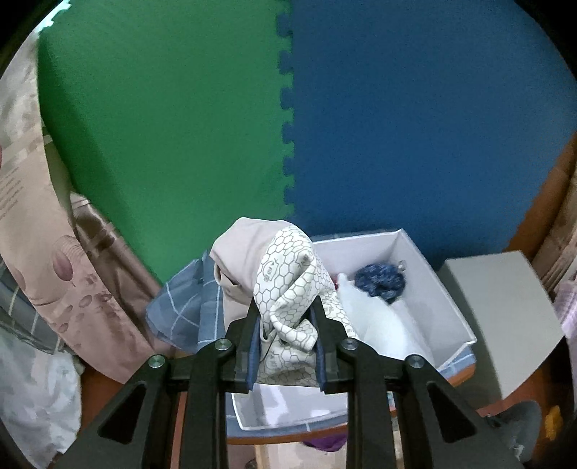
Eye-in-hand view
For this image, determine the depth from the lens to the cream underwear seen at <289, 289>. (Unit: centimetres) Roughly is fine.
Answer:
11 centimetres
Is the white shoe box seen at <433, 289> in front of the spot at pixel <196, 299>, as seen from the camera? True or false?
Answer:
True
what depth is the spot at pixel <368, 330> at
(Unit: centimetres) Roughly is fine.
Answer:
25 centimetres
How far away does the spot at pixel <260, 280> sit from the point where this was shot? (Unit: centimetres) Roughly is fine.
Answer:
11 centimetres
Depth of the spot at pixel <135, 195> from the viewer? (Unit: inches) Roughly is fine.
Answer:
18 inches
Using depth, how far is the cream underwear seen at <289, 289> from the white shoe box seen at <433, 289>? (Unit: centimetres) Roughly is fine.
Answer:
27 centimetres
